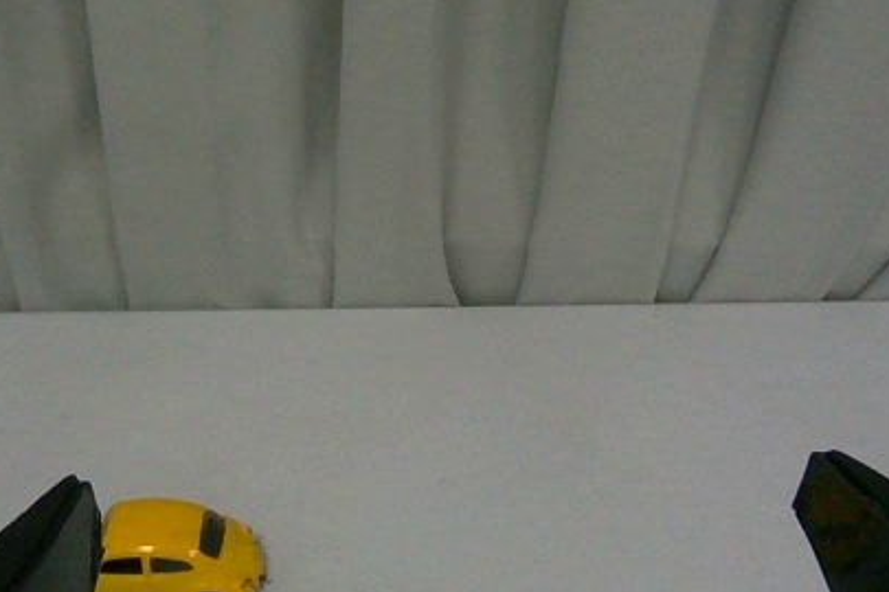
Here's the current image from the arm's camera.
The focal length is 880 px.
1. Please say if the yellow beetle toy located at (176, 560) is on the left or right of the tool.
Left.
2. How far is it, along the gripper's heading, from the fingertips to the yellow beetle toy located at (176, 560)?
19.5 cm.
